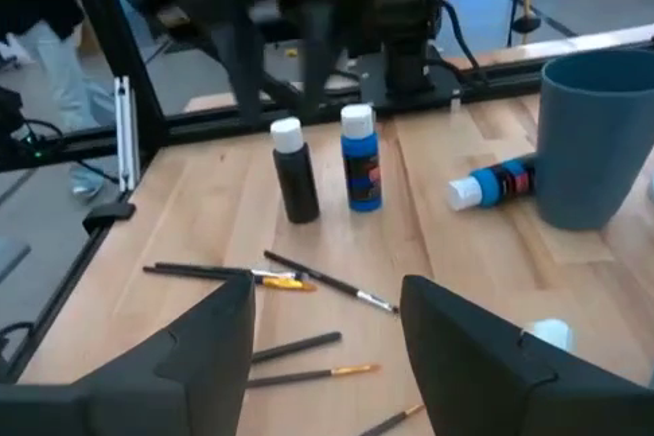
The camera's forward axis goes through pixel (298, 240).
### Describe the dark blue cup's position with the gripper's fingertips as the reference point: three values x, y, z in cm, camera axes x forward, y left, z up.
(16.2, -18.8, 11.0)

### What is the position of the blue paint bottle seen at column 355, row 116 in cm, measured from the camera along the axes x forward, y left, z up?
(36.8, -5.3, 10.5)

